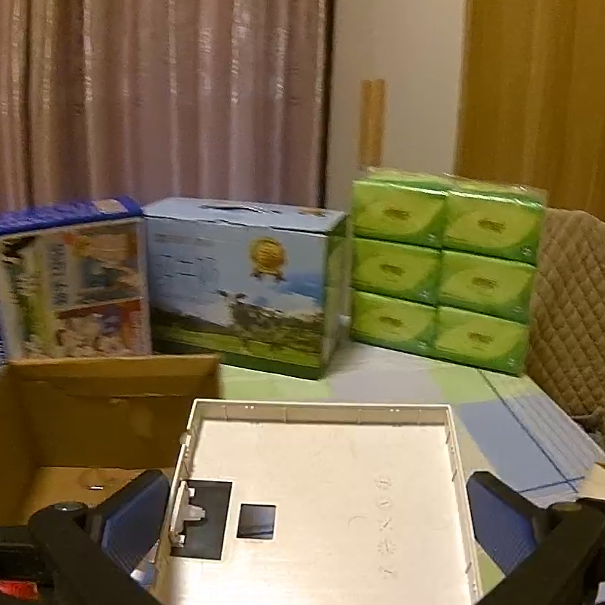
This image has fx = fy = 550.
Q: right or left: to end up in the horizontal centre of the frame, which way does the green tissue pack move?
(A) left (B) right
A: A
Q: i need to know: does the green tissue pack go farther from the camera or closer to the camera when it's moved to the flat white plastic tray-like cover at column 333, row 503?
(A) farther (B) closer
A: B
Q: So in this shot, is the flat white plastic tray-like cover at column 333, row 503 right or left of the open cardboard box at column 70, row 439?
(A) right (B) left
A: A
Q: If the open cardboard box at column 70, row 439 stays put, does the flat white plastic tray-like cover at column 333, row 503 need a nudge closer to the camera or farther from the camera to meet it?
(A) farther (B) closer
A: A
